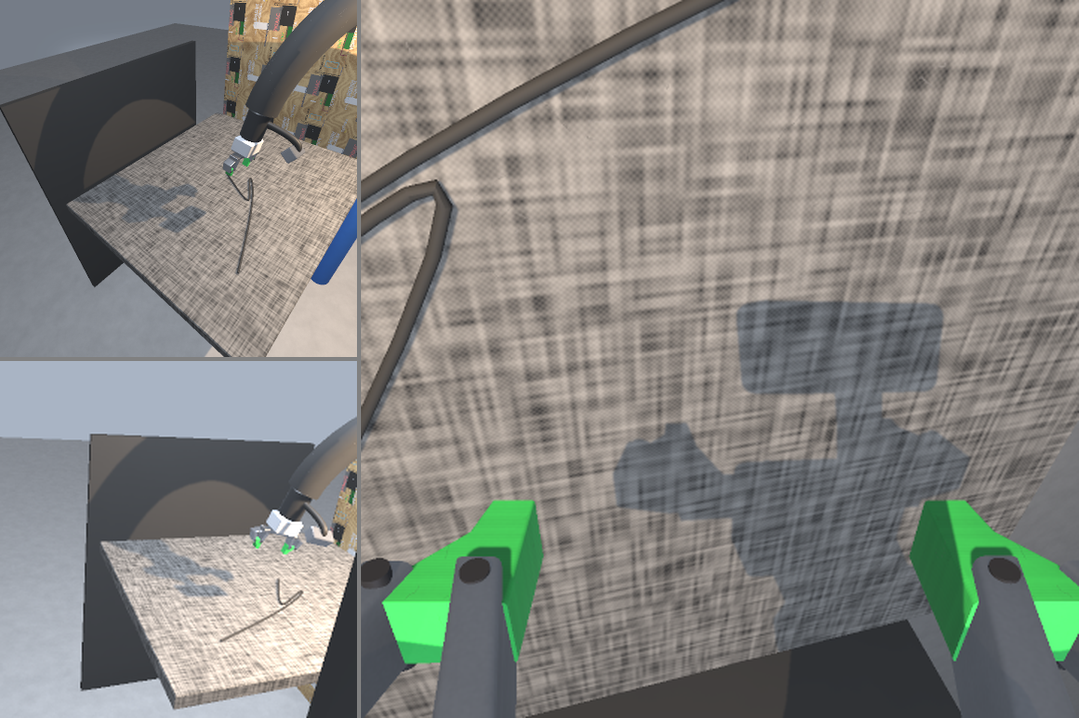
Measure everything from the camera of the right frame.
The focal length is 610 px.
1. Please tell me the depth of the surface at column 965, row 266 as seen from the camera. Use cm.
Approx. 28.4 centimetres.
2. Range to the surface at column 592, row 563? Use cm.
Approx. 33.6 centimetres.
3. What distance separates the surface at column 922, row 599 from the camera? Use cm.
Approx. 49.0 centimetres.
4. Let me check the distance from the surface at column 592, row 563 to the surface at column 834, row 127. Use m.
Approx. 0.253 metres.
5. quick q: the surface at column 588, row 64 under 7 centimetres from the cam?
No.
